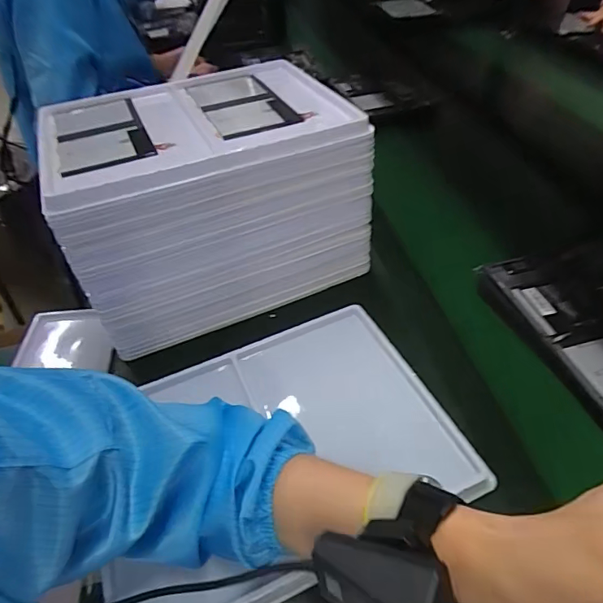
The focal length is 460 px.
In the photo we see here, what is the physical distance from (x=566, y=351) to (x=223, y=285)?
14.65 inches

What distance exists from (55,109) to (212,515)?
19.55 inches

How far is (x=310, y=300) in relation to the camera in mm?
593

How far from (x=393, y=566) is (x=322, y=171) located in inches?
14.70

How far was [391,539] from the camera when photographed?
235mm

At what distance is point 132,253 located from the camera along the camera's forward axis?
457 mm

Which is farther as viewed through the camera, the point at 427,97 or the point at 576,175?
the point at 427,97

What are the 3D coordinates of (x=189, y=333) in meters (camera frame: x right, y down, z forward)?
(-0.131, 0.038, 0.543)

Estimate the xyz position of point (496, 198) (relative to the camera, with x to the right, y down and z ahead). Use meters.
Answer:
(0.327, -0.172, 0.774)

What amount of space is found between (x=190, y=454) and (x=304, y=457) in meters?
0.078

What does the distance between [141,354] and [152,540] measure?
0.811 ft

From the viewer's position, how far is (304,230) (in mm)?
520

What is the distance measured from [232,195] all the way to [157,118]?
0.593 ft

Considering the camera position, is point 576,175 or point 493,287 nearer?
point 493,287

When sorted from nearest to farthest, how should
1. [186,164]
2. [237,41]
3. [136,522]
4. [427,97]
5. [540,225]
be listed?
1. [136,522]
2. [186,164]
3. [540,225]
4. [427,97]
5. [237,41]

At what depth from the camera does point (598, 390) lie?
445 mm

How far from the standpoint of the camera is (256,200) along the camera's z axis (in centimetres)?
47.6

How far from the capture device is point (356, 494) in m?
0.293

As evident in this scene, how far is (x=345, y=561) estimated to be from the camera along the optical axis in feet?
0.772

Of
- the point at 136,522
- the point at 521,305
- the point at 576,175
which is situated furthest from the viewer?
the point at 576,175

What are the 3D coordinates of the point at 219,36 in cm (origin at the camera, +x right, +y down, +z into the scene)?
(-20.9, -67.8, 118.2)

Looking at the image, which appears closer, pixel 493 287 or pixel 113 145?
pixel 113 145

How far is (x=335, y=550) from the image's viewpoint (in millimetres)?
242
